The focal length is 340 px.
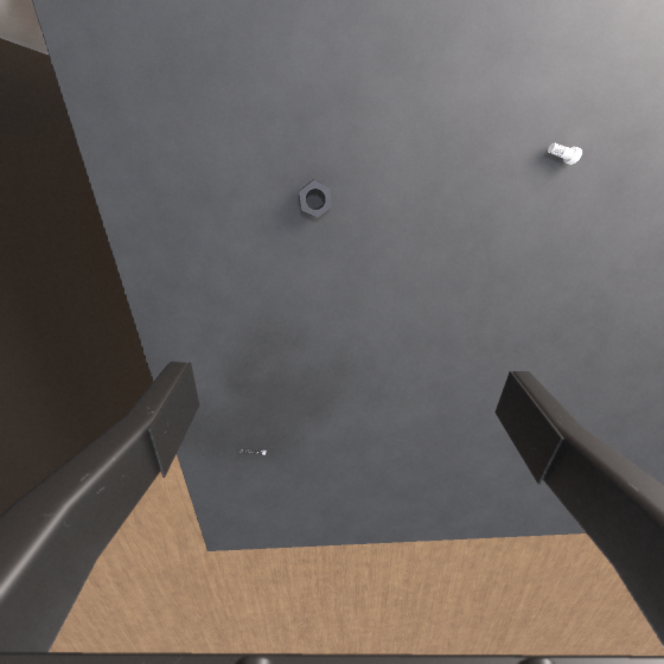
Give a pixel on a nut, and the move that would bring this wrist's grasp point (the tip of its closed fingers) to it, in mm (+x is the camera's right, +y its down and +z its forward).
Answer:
(307, 205), offset (-32, -153, 243)

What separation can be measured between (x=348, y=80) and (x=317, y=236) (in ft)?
0.493

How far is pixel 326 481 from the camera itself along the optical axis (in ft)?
1.928

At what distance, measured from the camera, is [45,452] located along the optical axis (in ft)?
2.059

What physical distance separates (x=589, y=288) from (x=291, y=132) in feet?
1.335

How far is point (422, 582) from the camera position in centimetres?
219.8

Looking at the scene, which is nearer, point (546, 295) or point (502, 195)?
point (502, 195)

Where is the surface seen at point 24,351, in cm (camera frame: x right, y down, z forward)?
(-52.7, 3.4, 59.0)

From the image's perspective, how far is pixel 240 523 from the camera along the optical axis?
2.071ft

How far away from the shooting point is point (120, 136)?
1.124 feet

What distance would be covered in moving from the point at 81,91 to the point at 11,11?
0.089 metres

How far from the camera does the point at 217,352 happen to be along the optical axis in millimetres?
462

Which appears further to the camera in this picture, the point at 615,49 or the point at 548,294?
the point at 548,294

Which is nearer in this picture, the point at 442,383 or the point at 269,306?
the point at 269,306

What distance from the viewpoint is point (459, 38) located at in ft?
1.037

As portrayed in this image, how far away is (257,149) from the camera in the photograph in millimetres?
352

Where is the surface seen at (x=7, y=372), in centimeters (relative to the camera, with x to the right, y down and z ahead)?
(-52.5, 6.6, 55.8)

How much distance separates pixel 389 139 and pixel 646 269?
362 millimetres

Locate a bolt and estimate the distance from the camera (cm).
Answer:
(566,153), 35.3 cm
